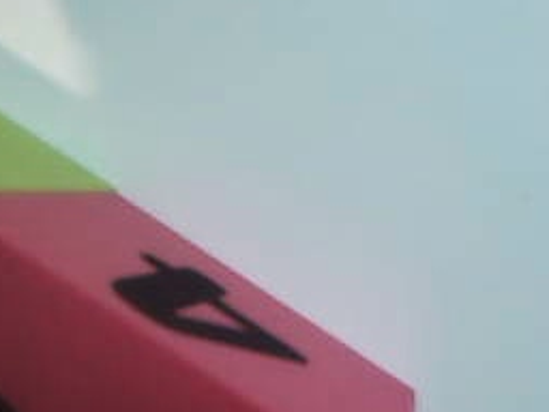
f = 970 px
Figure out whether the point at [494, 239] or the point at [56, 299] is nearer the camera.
point at [56, 299]
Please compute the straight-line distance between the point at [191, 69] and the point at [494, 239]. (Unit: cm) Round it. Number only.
5
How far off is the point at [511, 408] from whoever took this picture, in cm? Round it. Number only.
13
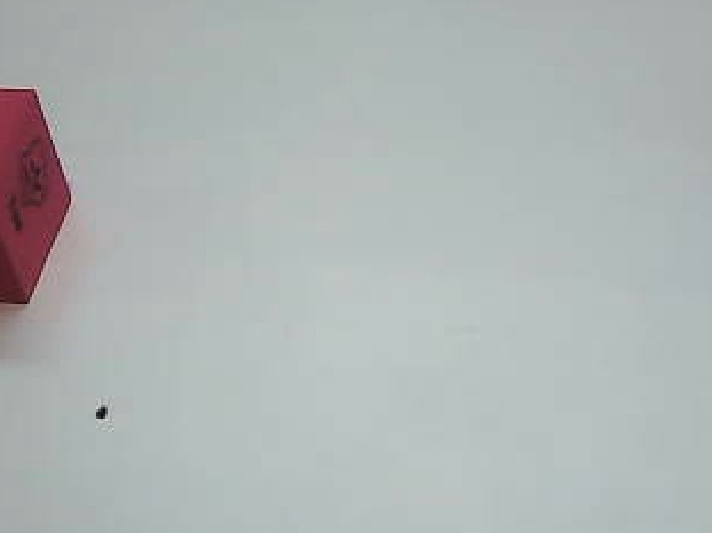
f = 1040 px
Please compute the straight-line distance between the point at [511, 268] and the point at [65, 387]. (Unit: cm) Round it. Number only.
15
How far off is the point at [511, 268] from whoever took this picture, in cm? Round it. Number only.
34
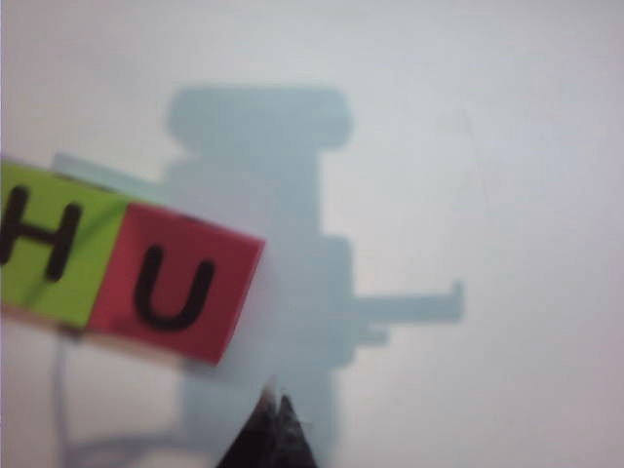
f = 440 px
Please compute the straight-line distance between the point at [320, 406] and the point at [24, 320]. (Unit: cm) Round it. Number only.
15
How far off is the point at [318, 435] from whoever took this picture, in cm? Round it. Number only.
22
